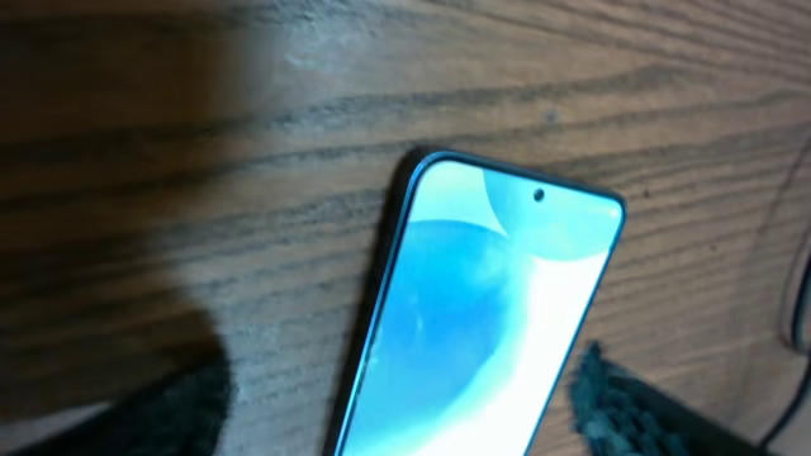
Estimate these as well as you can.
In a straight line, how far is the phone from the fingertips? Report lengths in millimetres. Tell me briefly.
About 43 mm from the phone.
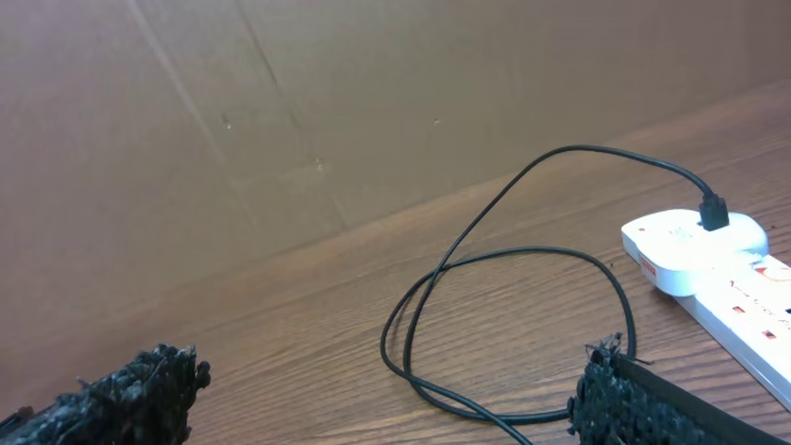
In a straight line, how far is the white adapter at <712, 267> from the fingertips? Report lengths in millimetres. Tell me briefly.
About 262 mm from the white adapter at <712, 267>.
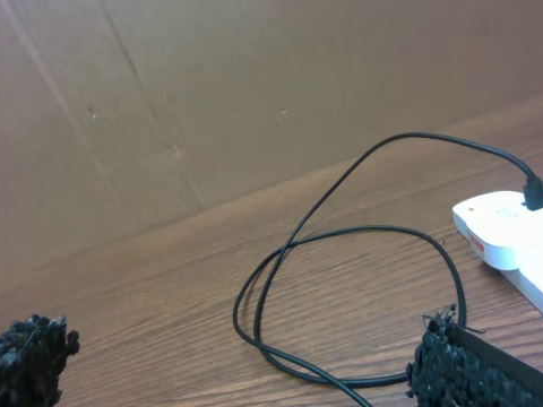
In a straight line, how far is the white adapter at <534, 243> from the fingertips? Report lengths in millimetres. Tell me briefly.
About 261 mm from the white adapter.
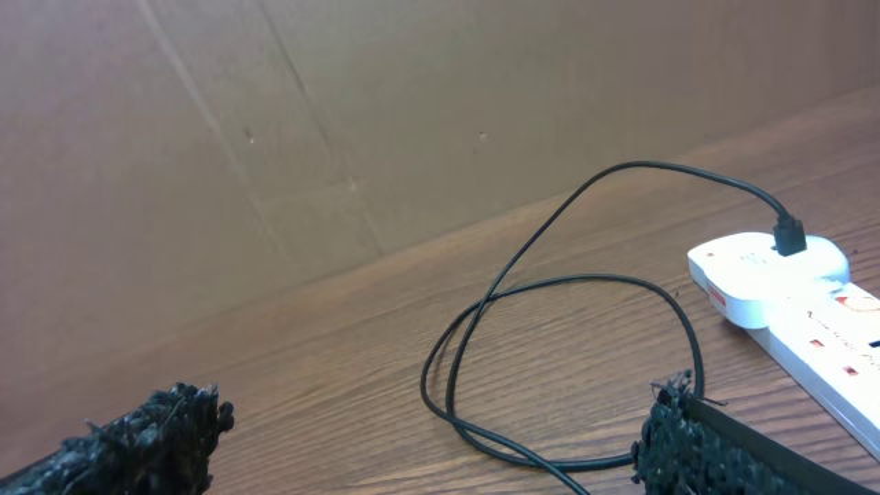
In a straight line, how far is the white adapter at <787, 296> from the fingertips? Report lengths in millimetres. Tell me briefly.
About 261 mm from the white adapter at <787, 296>.
